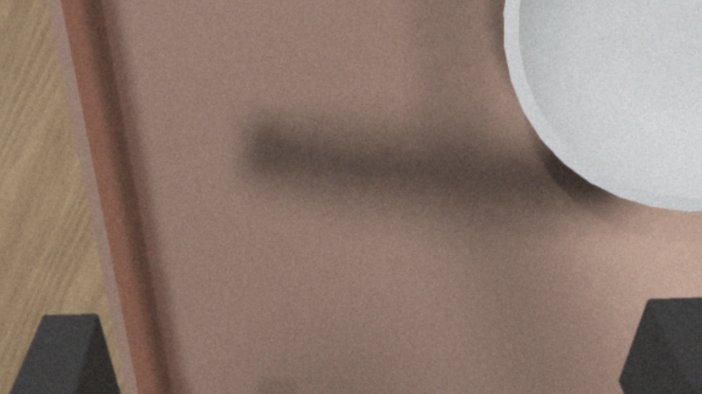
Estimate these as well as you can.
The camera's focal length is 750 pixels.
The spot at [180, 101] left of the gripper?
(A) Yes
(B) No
A
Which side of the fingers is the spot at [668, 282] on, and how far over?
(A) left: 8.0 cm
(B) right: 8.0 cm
B
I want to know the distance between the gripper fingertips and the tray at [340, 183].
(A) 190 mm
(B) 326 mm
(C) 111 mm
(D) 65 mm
D
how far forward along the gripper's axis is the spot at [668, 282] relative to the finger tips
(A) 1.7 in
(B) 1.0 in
A
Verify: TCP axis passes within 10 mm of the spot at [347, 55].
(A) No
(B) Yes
A
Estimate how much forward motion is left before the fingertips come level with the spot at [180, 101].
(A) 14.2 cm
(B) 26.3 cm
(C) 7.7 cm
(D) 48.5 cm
C
